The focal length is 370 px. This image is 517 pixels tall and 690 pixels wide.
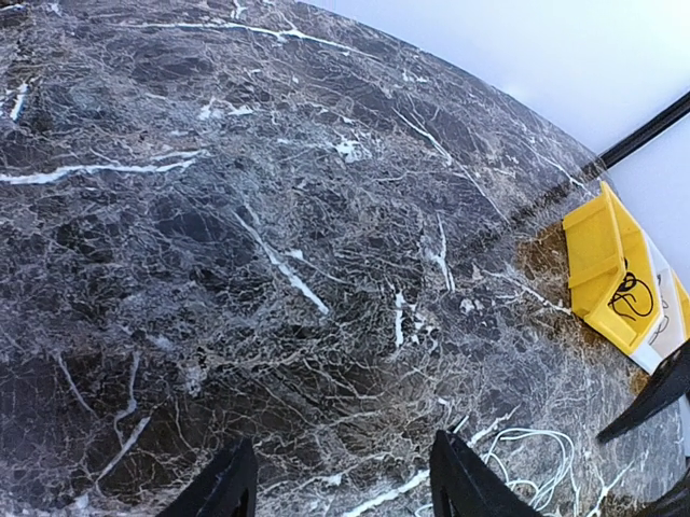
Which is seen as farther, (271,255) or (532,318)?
(532,318)

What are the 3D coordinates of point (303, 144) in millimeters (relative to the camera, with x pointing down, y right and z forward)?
(-89, -25, 275)

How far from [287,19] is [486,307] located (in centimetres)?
35.6

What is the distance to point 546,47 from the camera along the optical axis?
469 millimetres

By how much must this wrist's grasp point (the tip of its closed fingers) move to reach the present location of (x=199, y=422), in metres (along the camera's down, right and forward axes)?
(0.029, -0.072, 0.076)

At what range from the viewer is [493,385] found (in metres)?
0.262

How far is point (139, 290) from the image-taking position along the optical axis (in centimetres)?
18.1

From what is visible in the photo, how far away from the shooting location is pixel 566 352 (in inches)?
12.74

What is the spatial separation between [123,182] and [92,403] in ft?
0.430

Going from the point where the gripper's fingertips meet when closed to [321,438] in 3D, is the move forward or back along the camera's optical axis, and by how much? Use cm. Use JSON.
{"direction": "forward", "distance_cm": 10.0}

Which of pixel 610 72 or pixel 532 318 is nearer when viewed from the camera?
pixel 532 318

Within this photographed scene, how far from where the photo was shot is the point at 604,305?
1.020 ft

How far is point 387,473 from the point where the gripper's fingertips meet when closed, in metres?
0.134

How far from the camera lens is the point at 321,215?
0.837ft

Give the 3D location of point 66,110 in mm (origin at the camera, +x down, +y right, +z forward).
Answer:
(-105, -190, 197)

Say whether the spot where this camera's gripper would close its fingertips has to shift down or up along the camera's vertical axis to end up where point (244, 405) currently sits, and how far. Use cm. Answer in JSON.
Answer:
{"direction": "down", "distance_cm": 2.3}

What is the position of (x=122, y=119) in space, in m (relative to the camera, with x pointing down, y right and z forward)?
(-0.098, -0.149, 0.215)

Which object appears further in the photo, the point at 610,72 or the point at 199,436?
the point at 610,72

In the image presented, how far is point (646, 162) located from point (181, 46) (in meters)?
0.947

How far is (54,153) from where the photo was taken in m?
0.184

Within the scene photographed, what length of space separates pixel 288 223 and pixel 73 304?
0.142m

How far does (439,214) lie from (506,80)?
1.341 ft

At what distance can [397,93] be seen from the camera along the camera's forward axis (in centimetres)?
36.6

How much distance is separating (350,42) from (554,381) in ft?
1.379

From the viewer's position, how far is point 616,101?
1.853 feet

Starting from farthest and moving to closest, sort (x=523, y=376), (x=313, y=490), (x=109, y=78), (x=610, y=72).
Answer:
(x=610, y=72) > (x=523, y=376) > (x=109, y=78) > (x=313, y=490)

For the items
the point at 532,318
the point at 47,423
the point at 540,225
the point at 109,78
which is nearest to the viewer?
the point at 47,423
